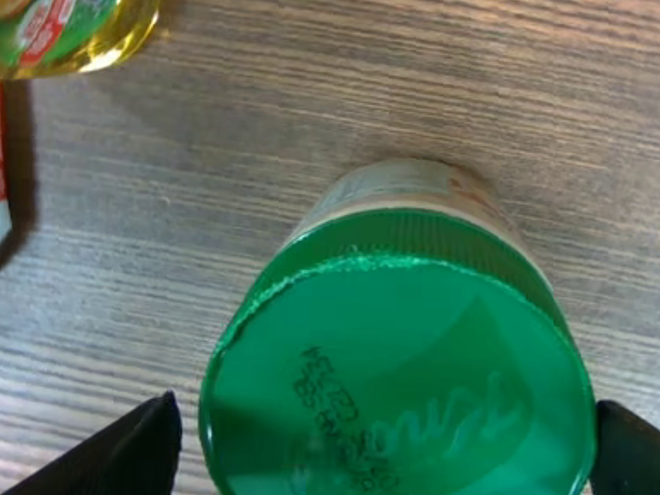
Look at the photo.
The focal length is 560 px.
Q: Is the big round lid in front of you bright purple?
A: No, the lid is green.
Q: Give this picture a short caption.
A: Green-lidded container on a wooden surface
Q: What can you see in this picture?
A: A container with a green lid printed with dark text stands on a wood-grain surface between two dark gripper fingertips, with part of a container of yellow liquid at the upper left and a bit of a red and white object at the left edge.
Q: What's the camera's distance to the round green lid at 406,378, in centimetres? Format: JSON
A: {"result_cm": 8.2}
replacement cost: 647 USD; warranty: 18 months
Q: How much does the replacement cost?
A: The replacement costs 647 USD.
